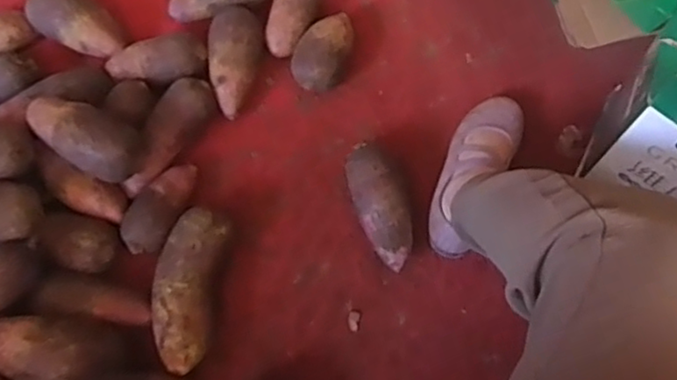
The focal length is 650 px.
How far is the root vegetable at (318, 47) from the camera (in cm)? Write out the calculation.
Endpoints: (323, 18), (323, 91)
True size ≈ 11.1 cm
Size in pixels = 91 - 18 = 73 px
Distance = focal length × true size / size in pixels = 650 × 11.1 / 73 = 98.8 cm
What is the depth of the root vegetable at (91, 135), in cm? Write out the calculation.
Endpoints: (28, 105), (137, 164)
True size ≈ 16.1 cm
Size in pixels = √((137 - 28)² + (164 - 105)²) = 124 px
Distance = focal length × true size / size in pixels = 650 × 16.1 / 124 = 84.4 cm
